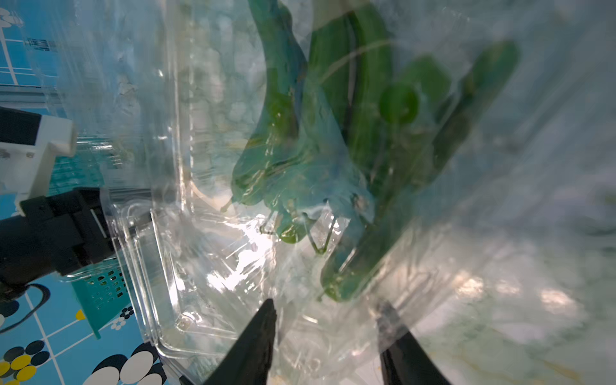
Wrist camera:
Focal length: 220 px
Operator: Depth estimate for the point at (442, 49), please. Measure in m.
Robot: about 0.089 metres
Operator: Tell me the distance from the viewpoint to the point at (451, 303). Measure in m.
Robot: about 0.112 metres
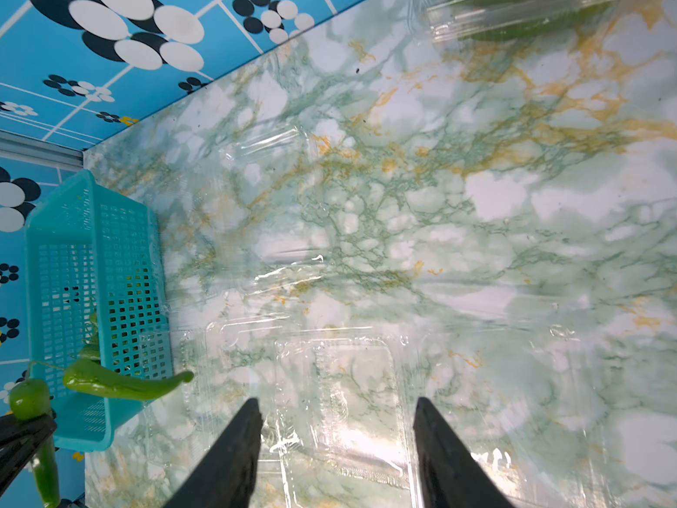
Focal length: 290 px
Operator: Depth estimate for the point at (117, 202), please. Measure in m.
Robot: about 0.420 metres
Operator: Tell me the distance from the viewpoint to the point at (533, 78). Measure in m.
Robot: about 0.243 metres
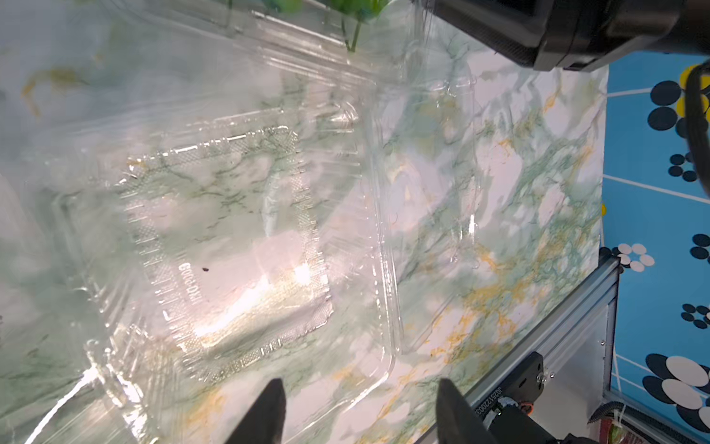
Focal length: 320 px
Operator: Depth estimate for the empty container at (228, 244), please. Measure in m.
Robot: about 0.188 metres
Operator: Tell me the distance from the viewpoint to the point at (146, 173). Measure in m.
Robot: about 0.159 metres
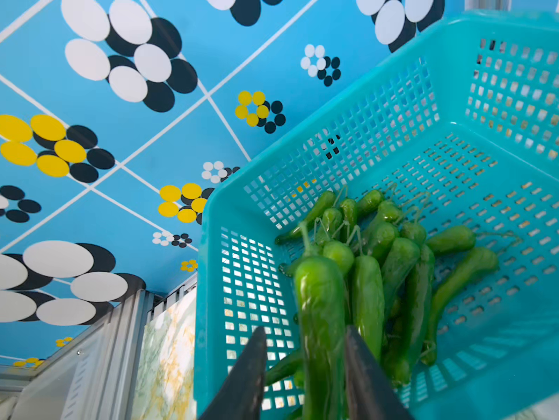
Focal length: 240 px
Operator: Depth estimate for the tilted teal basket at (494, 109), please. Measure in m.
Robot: about 0.233 metres
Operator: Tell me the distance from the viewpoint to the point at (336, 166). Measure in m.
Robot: about 0.317 metres
